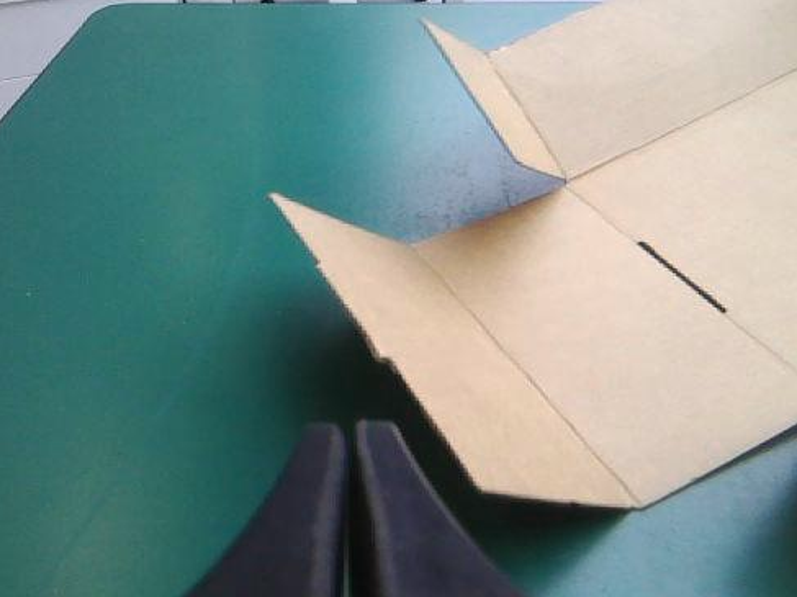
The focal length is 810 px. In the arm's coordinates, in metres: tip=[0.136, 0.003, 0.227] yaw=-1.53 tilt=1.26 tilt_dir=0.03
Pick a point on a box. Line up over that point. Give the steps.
Box: pixel (483, 359)
Going straight down, the gripper lands: below the picture
Gap right in the picture ≈ 0.068 m
Gap up in the picture ≈ 0.186 m
Picture right, in the arm's axes = (cos(yaw), sin(yaw)) = (cos(-1.53), sin(-1.53)) = (0.041, -0.999)
Picture up, in the arm's axes = (-sin(yaw), cos(yaw)) = (0.999, 0.041)
Move = gap right × picture right + gap up × picture up = 0.068 × (0.041, -0.999) + 0.186 × (0.999, 0.041) = (0.189, -0.060) m
Target = tip + move = (0.136, 0.003) + (0.189, -0.060) = (0.325, -0.057) m
Distance to move = √(0.189² + (-0.060)²) = 0.198 m
Lined up to begin with (within 0.02 m)? 0.198 ≥ 0.02, so no
